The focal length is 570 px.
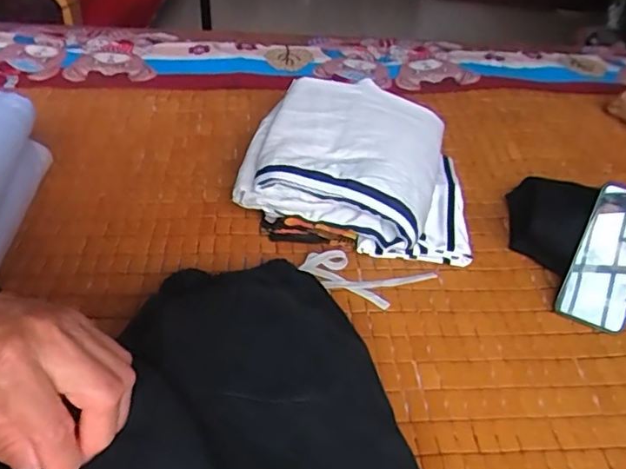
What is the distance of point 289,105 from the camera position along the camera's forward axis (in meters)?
0.817

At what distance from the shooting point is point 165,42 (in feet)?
3.830

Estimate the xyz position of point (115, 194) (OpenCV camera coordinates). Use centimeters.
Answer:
(-28.2, -5.6, 81.5)

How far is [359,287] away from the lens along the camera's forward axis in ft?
2.252

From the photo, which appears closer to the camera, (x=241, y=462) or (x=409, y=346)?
(x=241, y=462)

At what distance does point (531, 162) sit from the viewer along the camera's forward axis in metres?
0.913

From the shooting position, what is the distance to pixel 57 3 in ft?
5.531

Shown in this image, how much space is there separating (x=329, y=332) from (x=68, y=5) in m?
1.580

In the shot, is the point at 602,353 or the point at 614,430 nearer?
the point at 614,430

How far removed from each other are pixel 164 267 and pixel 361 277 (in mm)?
244

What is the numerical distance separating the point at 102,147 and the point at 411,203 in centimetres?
50.9

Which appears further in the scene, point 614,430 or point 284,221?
point 284,221

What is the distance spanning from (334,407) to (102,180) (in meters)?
0.561

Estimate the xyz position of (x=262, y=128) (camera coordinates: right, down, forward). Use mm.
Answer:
(-71, -149, 801)

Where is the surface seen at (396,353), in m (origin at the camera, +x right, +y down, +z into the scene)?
(0.092, 0.129, 0.624)

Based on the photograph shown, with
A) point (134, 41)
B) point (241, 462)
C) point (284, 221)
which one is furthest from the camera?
point (134, 41)

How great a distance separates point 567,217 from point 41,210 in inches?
27.08

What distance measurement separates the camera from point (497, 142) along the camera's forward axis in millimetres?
1027

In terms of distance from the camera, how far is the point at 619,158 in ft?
2.969

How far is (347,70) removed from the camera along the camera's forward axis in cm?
110.7

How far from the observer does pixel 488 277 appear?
28.24 inches

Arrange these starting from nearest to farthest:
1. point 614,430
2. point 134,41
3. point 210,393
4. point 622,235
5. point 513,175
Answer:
1. point 210,393
2. point 614,430
3. point 622,235
4. point 513,175
5. point 134,41

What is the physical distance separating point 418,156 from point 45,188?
523mm
